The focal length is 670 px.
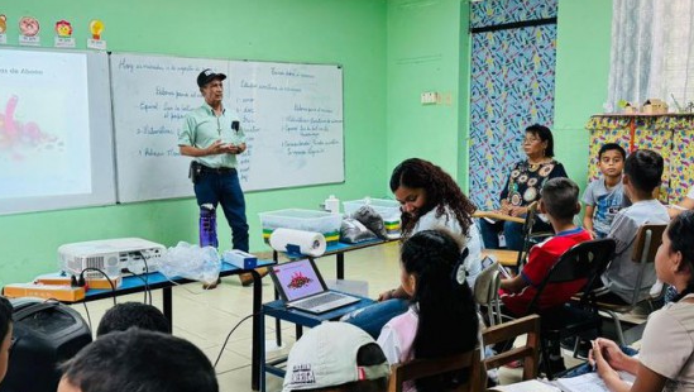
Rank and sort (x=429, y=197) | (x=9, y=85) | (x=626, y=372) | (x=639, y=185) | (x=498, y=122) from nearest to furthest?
(x=626, y=372) → (x=429, y=197) → (x=639, y=185) → (x=9, y=85) → (x=498, y=122)

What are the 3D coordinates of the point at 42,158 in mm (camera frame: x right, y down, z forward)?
(-2300, -282, 5036)

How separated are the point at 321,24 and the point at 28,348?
17.4ft

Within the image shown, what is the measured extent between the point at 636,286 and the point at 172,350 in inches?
115

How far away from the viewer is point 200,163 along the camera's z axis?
17.2 feet

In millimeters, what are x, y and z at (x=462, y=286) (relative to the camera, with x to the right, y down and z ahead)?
(310, 244, 1806)

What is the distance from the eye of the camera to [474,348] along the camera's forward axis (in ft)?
5.96

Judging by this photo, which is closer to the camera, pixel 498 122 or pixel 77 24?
pixel 77 24

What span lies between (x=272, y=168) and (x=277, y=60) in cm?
104

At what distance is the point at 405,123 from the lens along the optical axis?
7.30m

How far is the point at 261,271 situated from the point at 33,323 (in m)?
1.60

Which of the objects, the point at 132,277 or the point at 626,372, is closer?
the point at 626,372

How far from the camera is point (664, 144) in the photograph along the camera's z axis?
16.0 feet

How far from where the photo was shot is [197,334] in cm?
418

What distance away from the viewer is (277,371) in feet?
10.3

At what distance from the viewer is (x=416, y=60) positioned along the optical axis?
23.3ft

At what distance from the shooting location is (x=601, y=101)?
5.65m

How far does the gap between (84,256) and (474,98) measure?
4.78 meters

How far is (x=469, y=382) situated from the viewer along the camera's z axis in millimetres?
1810

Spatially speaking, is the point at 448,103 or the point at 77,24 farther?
the point at 448,103

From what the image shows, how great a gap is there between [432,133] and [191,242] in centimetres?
276

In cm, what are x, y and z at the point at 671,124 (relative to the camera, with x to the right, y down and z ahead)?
(234, -51, 483)

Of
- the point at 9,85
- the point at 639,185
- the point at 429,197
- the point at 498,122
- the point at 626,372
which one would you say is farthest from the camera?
the point at 498,122
